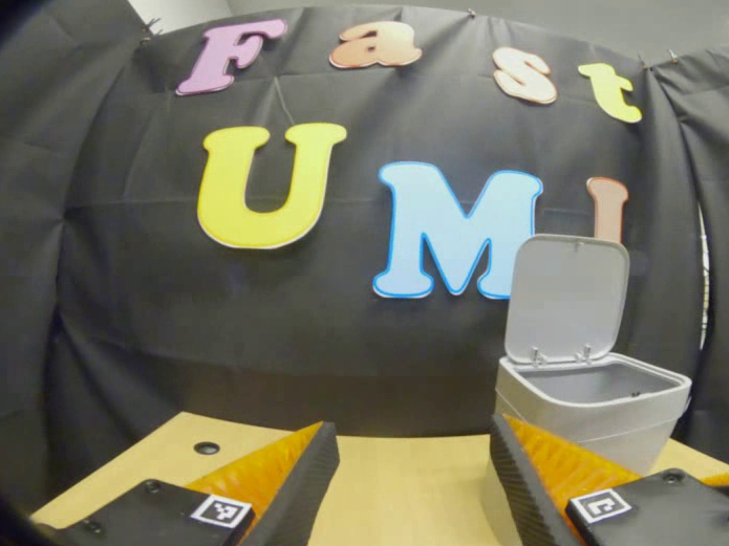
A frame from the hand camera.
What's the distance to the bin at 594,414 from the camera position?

~23.2cm

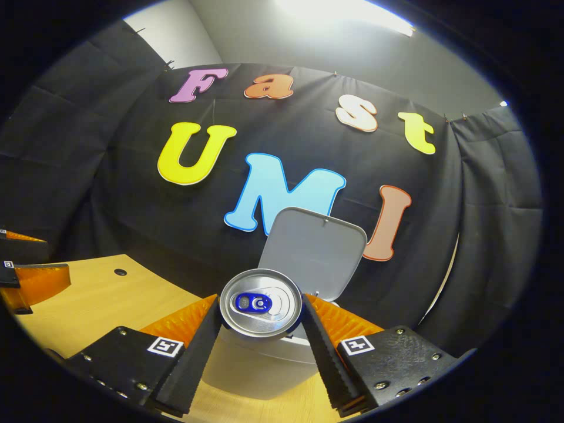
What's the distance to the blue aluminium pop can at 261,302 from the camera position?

~12.1cm

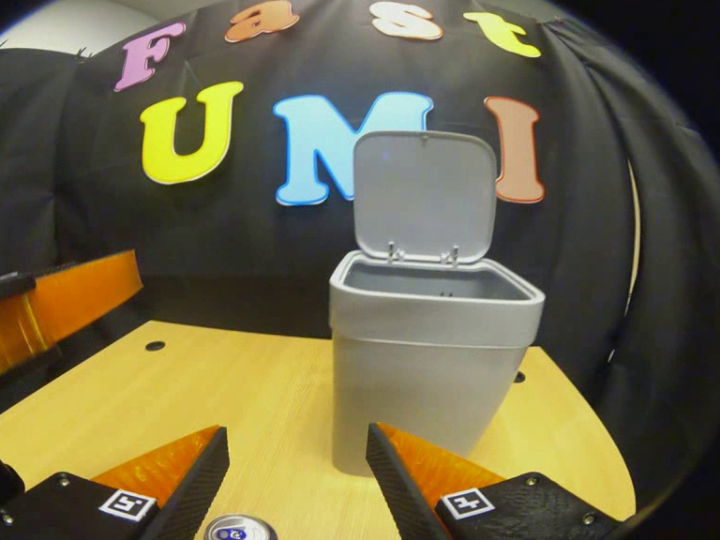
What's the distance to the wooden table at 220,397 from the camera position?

~39.5cm

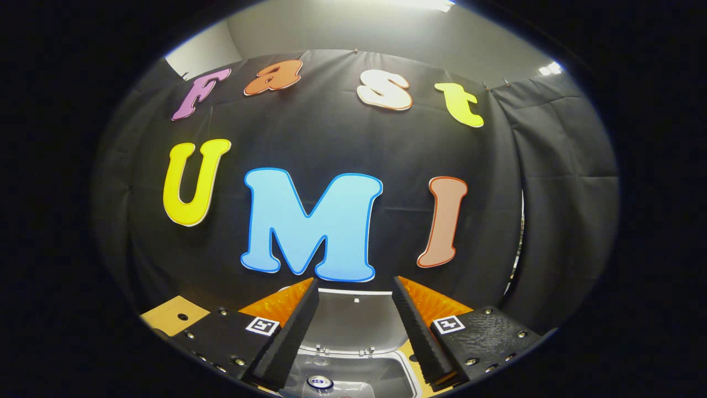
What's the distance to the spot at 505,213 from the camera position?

~43.3cm

